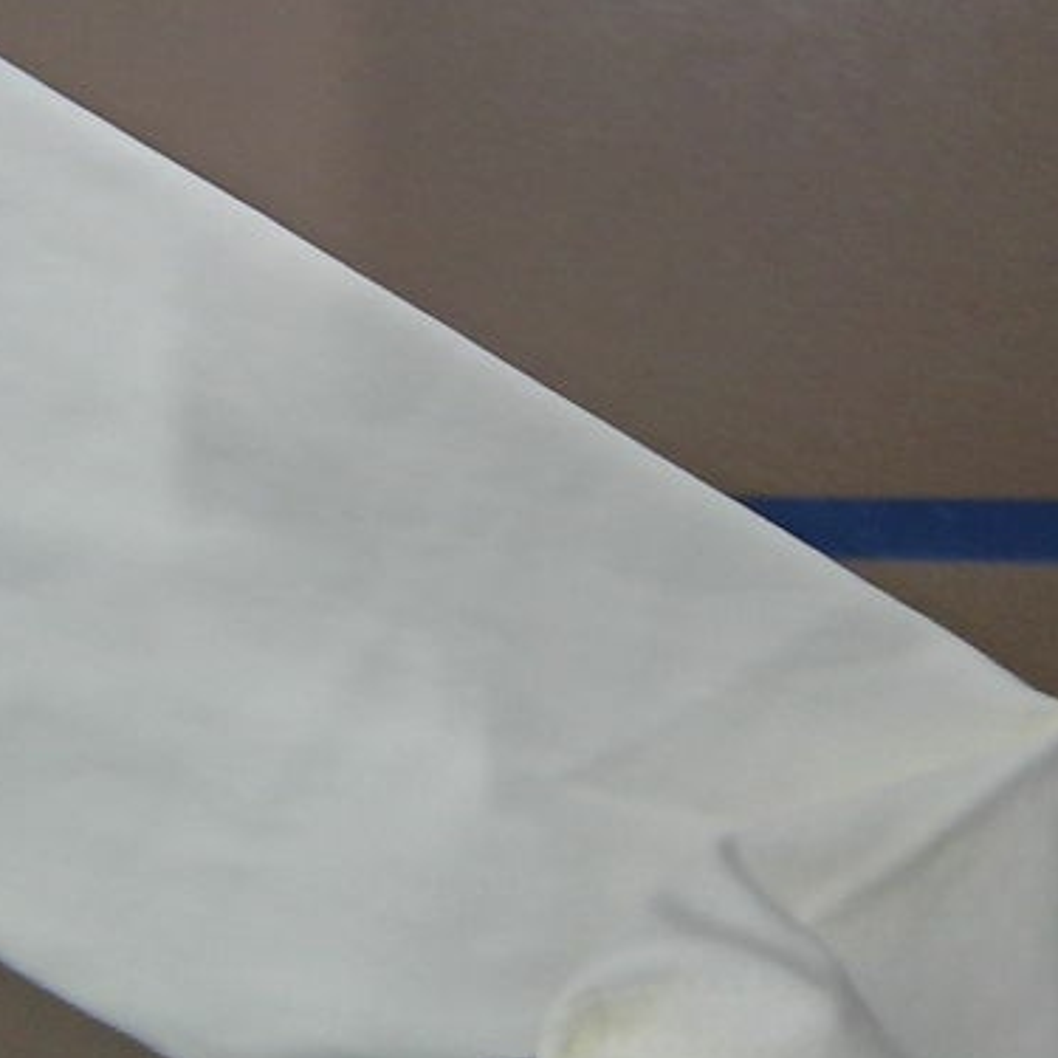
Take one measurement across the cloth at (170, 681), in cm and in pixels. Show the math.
True size ≈ 13.9 cm
Edge pixels: (7, 960), (395, 301)
Size in pixels = √((395 - 7)² + (960 - 301)²) = 765 px
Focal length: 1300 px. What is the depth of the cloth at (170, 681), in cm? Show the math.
Depth = focal length × true size / size in pixels = 1300 × 13.9 / 765 = 23.6 cm
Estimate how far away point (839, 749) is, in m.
0.21
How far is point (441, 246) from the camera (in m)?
0.22
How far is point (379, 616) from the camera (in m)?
0.22
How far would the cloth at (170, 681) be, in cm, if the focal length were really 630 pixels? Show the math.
Depth = focal length × true size / size in pixels = 630 × 13.9 / 765 = 11.4 cm
